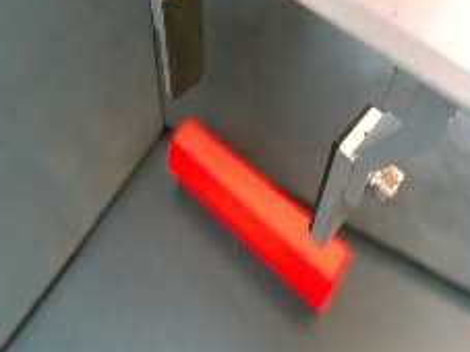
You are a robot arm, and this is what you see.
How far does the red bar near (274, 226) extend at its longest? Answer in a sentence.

I'd guess 15.1 centimeters.

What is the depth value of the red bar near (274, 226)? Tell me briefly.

Somewhere near 22.3 centimeters.

